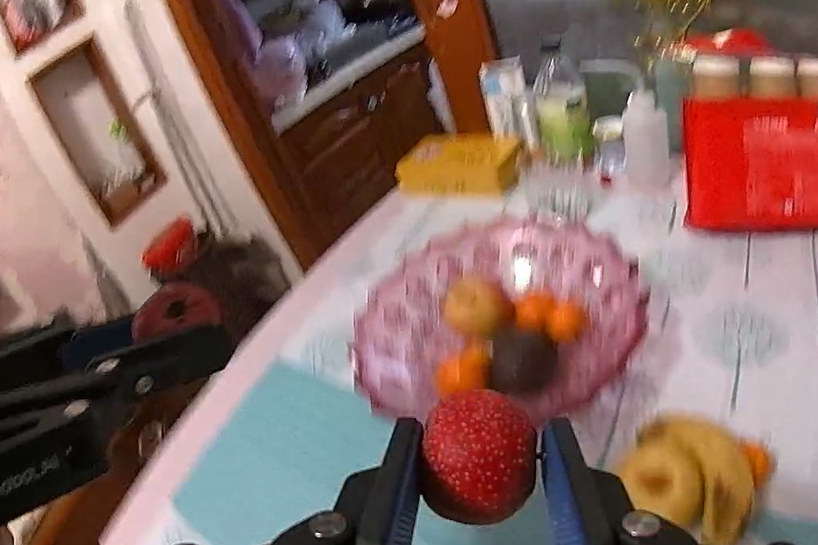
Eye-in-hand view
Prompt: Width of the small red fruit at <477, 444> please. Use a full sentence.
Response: The small red fruit at <477, 444> measures 2.6 cm across.

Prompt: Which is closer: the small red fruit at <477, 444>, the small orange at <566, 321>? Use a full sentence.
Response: Of the small red fruit at <477, 444> and the small orange at <566, 321>, the shallower in depth is the small red fruit.

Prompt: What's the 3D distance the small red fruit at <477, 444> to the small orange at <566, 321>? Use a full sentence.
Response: distance from the small red fruit at <477, 444> to the small orange at <566, 321> is roughly 33.9 cm

